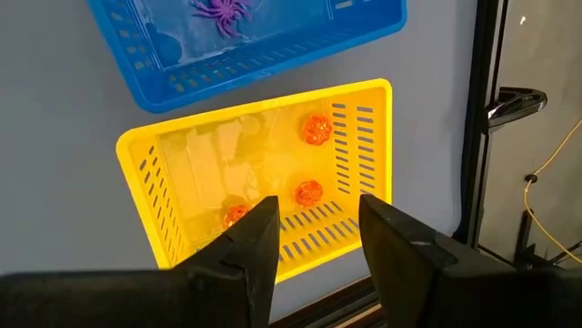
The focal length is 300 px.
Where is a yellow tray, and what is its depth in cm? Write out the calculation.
Location: (173, 219)
Opposite edges: (140, 218), (392, 167)
Apparent span = sqrt((392 - 140)^2 + (218 - 167)^2) = 257 px
Real span ≈ 15.5 cm
Distance = focal length * real span / apparent span = 300 * 15.5 / 257 = 18.1 cm
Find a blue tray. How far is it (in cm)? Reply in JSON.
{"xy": [182, 87], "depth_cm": 14.5}
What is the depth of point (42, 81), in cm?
15.4
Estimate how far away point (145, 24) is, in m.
0.164
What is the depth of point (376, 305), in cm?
31.3
